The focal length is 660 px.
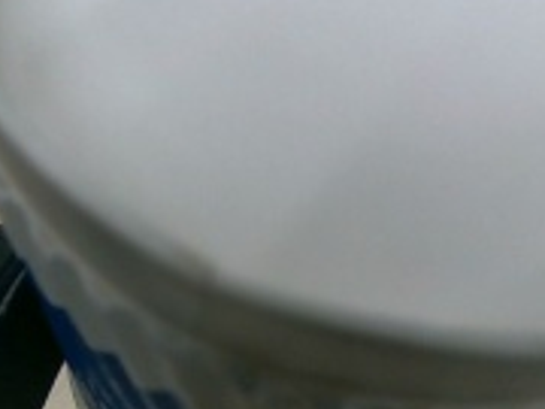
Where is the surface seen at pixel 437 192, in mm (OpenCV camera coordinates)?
(16, -1, 65)

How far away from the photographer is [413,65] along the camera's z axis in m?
0.07

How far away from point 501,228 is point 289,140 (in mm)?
22

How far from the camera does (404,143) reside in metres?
0.07

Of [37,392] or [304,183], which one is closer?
[304,183]

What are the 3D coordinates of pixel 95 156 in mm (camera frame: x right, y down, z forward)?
(-17, -5, 63)

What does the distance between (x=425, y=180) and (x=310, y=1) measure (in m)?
0.02

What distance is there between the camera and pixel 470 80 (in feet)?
0.23

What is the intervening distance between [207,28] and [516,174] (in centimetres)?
3.5

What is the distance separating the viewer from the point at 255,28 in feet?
0.23

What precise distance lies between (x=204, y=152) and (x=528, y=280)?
3.3 cm

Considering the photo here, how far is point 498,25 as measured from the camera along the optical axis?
0.07 m

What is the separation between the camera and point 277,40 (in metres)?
0.07

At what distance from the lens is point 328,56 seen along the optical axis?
0.230 ft

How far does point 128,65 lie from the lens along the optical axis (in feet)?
0.22

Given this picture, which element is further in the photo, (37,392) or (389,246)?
(37,392)

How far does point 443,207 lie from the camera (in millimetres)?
64

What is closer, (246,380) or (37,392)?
(246,380)

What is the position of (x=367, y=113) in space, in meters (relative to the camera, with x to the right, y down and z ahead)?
(0.010, -0.009, 0.068)

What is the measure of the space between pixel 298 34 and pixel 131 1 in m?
0.02

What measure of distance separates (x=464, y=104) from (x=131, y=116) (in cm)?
3.4
